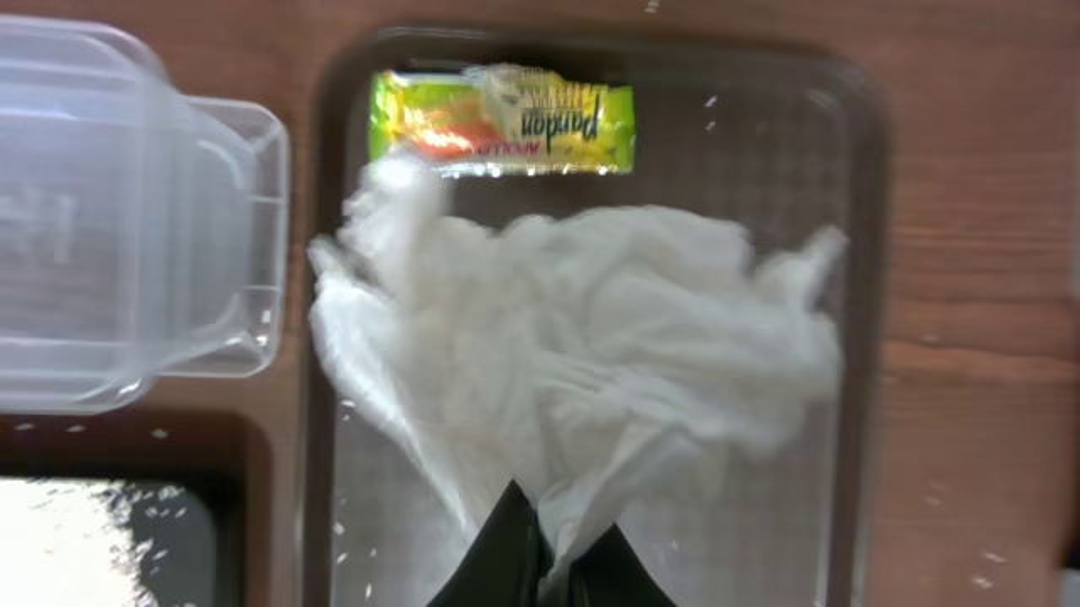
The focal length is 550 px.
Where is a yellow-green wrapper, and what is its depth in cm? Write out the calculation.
Pixel: (496, 120)
Opposite edges: (370, 119), (633, 119)
Size in pixels = 633 - 370 = 263 px
Actual size ≈ 13.2 cm
Distance from the camera = focal length * actual size / size in pixels = 550 * 13.2 / 263 = 27.6 cm
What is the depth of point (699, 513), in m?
0.301
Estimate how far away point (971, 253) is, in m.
0.305
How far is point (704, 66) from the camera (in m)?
0.292
